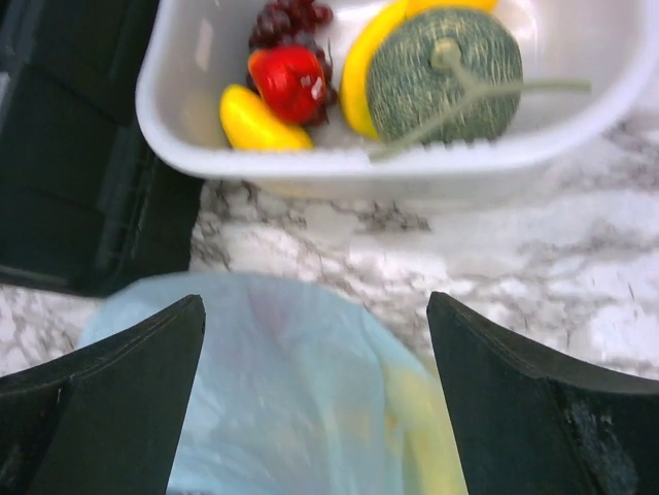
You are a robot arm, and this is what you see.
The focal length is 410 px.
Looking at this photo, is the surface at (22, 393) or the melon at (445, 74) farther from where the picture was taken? The melon at (445, 74)
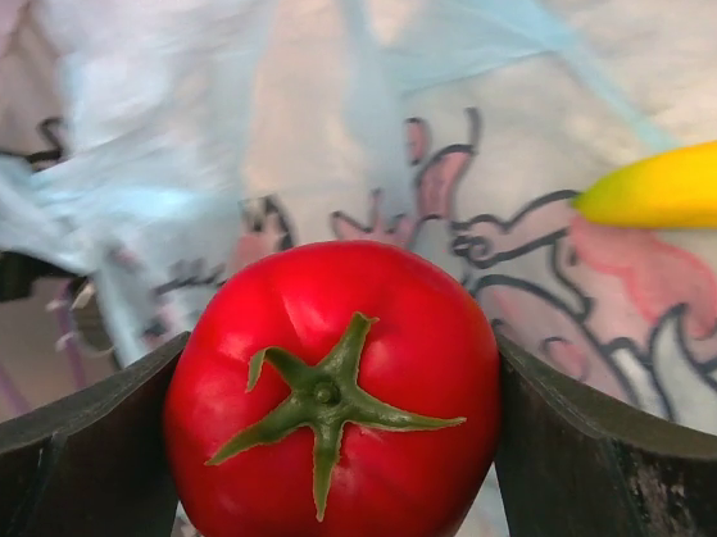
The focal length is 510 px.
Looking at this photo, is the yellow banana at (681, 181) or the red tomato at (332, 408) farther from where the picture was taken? The yellow banana
